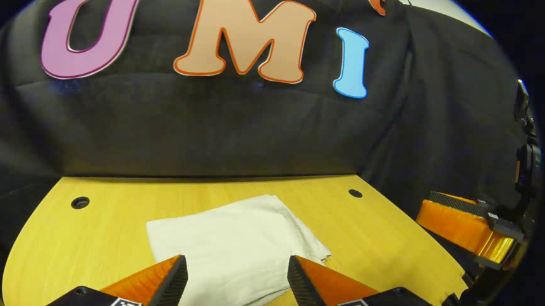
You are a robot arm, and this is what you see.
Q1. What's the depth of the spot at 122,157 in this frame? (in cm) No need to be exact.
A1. Maybe 38 cm.

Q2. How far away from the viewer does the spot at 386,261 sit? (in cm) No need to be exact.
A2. About 36 cm from the camera.

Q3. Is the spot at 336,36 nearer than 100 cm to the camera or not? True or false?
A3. True.

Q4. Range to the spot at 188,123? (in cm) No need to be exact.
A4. 41 cm or so.

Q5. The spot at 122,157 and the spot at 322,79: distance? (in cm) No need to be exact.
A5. I get 54 cm.

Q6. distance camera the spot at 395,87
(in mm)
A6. Close to 612 mm.

